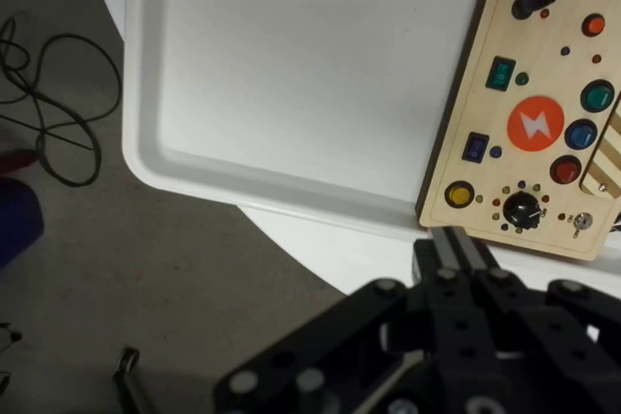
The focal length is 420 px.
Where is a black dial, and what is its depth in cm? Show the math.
Location: (522, 210)
Opposite edges: (503, 206), (541, 213)
Apparent size = sqrt((541 - 503)**2 + (213 - 206)**2) = 39 px
Actual size ~ 2.8 cm
Distance from the camera = focal length * actual size / apparent size = 420 * 2.8 / 39 = 30.2 cm
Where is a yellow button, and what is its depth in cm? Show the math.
Location: (460, 195)
Opposite edges: (444, 194), (474, 194)
Apparent size = 474 - 444 = 30 px
Actual size ~ 2.3 cm
Distance from the camera = focal length * actual size / apparent size = 420 * 2.3 / 30 = 32.2 cm
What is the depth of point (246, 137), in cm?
34.1
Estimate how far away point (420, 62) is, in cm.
31.6
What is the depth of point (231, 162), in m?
0.351
